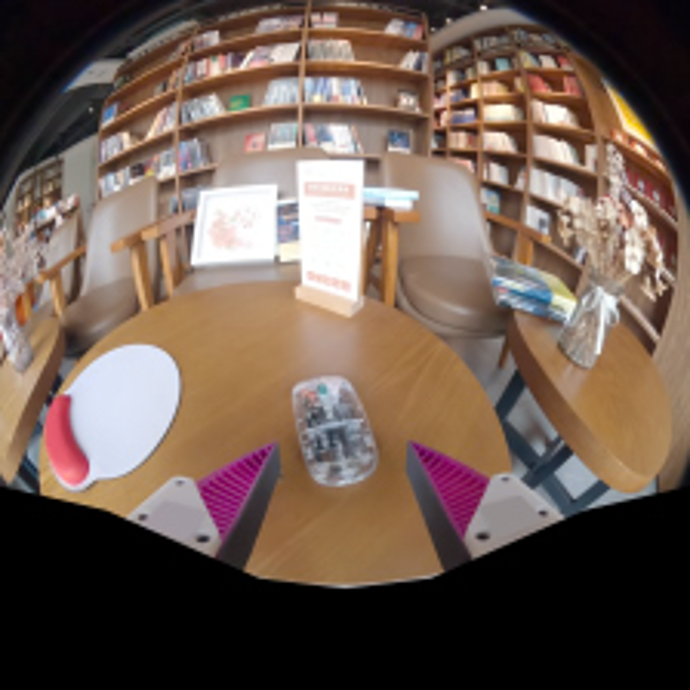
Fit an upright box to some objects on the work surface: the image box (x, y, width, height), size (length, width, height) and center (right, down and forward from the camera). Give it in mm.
1. transparent computer mouse: [293, 376, 86, 111]; [112, 59, 20]; [-12, 73, 233] mm

